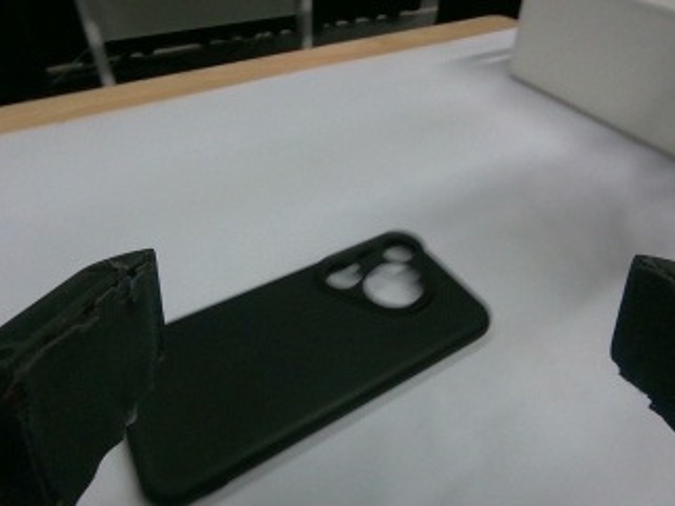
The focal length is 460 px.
[INFO] less depth (the spot at (x=524, y=365) vs the spot at (x=127, y=205)): spot at (x=524, y=365)
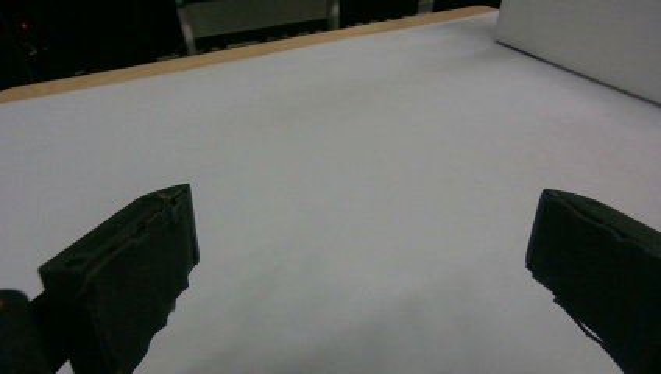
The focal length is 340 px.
[INFO] less depth (the spot at (x=162, y=134) vs the spot at (x=459, y=334)): spot at (x=459, y=334)
